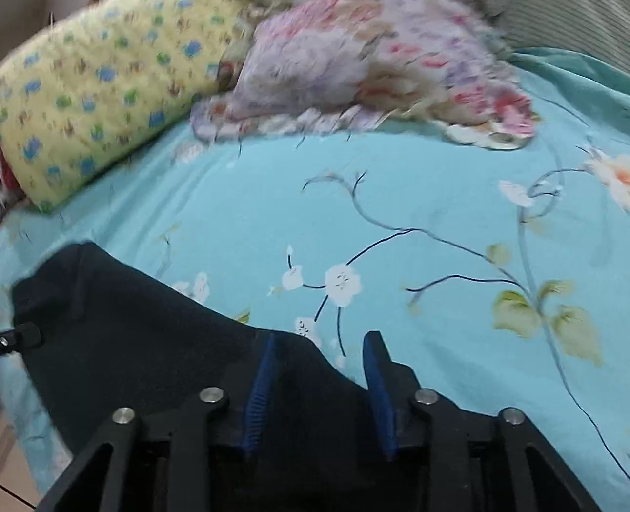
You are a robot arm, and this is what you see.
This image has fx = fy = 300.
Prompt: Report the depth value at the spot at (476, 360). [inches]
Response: I'd say 5 in.

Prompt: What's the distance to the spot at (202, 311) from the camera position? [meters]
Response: It's 0.18 m away.

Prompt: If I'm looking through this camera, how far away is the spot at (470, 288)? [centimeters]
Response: Maybe 17 cm.

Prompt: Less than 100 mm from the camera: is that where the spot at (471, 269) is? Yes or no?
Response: No.

